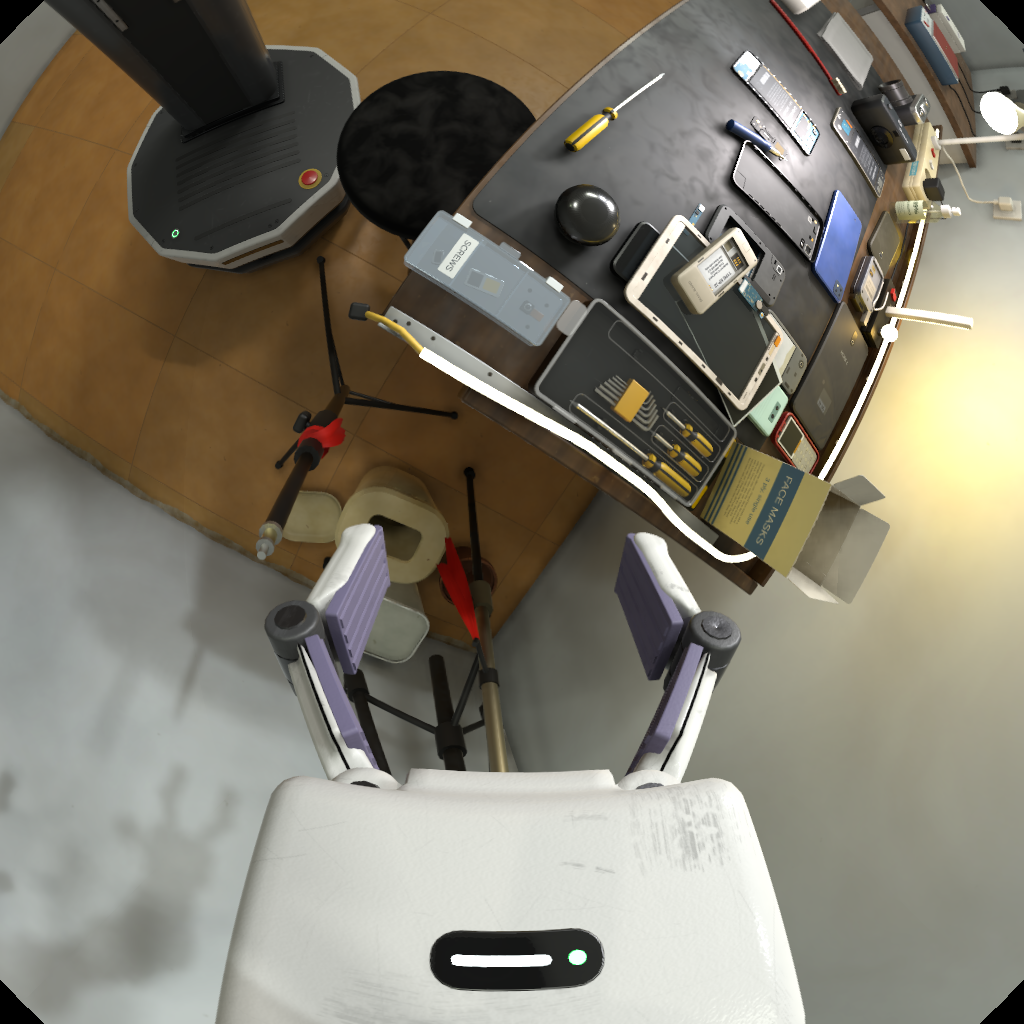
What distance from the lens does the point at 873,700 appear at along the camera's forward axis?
0.398m

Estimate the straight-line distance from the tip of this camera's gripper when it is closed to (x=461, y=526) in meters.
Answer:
1.073

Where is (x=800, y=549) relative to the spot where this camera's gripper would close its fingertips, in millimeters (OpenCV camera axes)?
(261, 15, 177)

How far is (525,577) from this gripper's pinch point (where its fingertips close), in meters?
1.200

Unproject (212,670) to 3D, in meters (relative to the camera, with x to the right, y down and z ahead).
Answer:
(-0.616, 0.326, 0.662)

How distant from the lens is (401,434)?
41.59 inches

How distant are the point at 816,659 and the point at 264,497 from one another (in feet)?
4.265

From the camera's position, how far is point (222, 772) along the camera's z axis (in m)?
0.495

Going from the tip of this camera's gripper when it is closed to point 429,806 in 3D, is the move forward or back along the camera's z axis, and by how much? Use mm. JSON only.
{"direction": "back", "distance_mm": 90}

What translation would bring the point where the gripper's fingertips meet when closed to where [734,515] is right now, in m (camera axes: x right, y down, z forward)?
(0.236, -0.015, 0.261)

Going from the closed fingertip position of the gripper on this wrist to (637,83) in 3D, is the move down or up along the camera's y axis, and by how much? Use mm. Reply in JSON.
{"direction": "up", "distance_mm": 439}

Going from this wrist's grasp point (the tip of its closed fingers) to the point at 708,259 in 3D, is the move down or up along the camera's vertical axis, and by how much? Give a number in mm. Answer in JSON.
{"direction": "up", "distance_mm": 253}

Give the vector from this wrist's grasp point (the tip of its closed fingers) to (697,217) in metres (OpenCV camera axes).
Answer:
(0.184, -0.307, 0.175)

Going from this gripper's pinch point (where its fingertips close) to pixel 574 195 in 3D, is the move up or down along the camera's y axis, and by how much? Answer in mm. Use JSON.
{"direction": "up", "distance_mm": 269}

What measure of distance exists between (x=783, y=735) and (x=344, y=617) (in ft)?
2.286

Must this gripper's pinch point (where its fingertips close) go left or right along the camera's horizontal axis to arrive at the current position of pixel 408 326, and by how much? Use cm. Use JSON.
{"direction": "left", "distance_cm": 7.8}

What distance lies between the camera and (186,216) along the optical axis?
1.664 ft

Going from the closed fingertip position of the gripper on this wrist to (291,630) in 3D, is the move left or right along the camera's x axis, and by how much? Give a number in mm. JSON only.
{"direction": "left", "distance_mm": 50}

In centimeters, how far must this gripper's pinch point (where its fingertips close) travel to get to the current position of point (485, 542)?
110.7

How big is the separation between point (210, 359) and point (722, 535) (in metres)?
1.185
